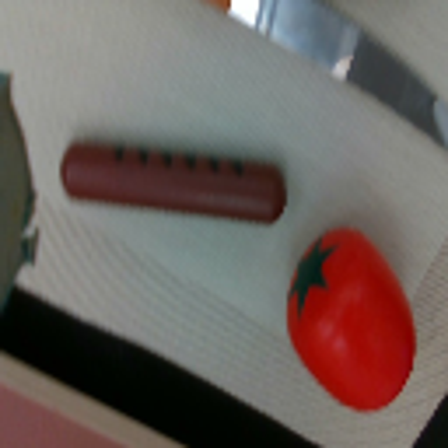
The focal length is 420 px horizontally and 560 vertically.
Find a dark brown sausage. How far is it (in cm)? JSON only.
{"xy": [173, 180], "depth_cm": 19.0}
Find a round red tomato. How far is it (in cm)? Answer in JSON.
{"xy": [355, 320], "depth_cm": 17.6}
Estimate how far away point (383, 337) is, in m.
0.178
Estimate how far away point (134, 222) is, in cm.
20.9
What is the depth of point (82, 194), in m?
0.192
